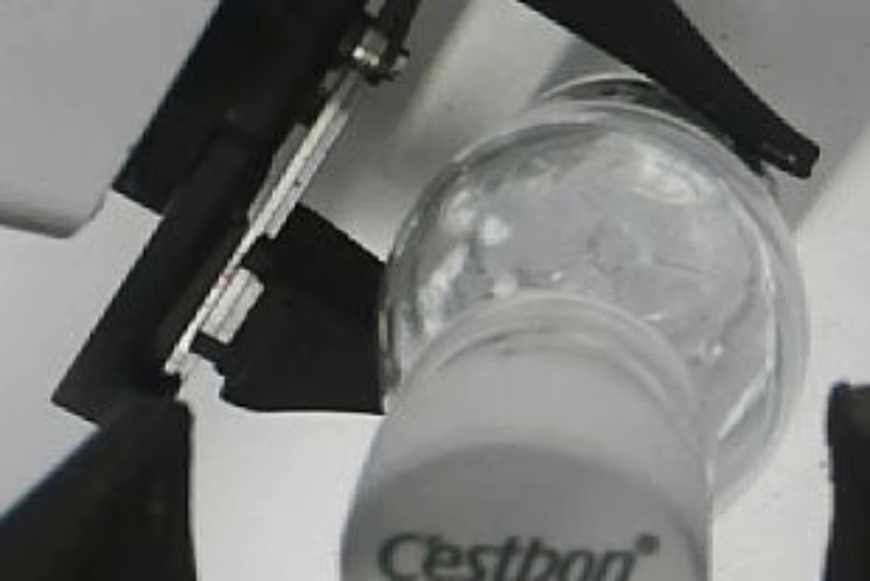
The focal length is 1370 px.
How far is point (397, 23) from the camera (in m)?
0.219
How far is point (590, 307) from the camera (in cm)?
13.6
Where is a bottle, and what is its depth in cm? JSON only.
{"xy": [593, 321], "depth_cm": 13.2}
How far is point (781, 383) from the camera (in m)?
0.185
